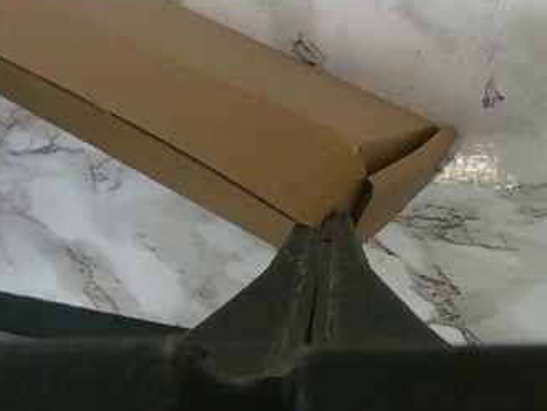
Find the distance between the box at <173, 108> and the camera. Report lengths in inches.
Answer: roughly 6.3 in
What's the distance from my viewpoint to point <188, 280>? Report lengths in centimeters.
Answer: roughly 29.6 cm
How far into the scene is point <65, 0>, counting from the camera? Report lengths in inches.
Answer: roughly 7.6 in
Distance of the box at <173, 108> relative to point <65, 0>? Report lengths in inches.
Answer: roughly 2.4 in
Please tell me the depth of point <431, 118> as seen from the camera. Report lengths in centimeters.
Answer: roughly 21.8 cm
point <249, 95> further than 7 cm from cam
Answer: yes
